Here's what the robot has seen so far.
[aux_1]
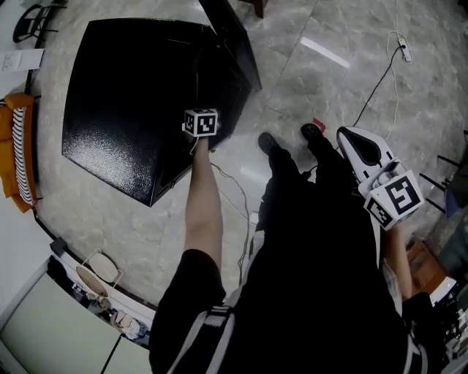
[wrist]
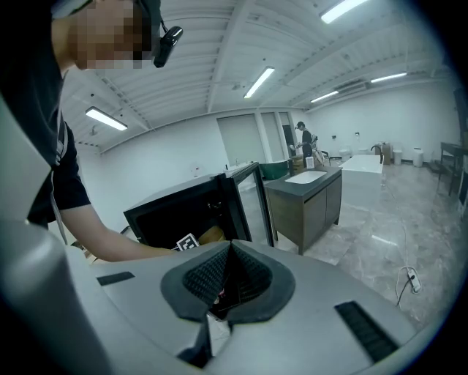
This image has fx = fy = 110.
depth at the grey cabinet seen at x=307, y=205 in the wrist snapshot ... 30.0 inches.
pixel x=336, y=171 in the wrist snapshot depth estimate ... 35.6 inches.
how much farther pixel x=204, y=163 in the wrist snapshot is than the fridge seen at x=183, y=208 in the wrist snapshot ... 120.4 inches.
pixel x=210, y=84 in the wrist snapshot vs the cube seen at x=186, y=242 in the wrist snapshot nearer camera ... The cube seen at x=186, y=242 in the wrist snapshot.
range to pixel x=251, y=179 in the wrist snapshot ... 24.7 inches.
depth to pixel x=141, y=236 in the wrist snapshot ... 12.3 inches.
